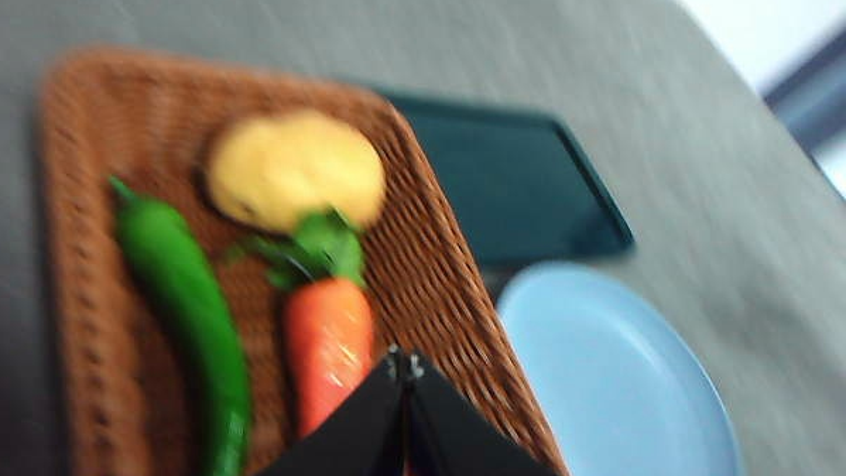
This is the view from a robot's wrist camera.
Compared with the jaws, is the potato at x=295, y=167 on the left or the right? Left
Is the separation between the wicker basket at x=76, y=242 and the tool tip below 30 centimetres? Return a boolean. True
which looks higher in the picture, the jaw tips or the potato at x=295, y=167 The potato at x=295, y=167
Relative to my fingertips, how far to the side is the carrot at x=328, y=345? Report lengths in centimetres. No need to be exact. 3 centimetres to the left
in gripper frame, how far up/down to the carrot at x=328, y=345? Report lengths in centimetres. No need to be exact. 7 centimetres down
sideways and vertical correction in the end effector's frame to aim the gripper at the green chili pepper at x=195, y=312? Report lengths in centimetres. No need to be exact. 9 centimetres to the left and 5 centimetres down
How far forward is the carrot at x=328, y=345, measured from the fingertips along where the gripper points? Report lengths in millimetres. ~135 millimetres
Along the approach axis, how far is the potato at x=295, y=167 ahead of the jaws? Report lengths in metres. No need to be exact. ~0.19 metres
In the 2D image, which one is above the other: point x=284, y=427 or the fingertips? The fingertips
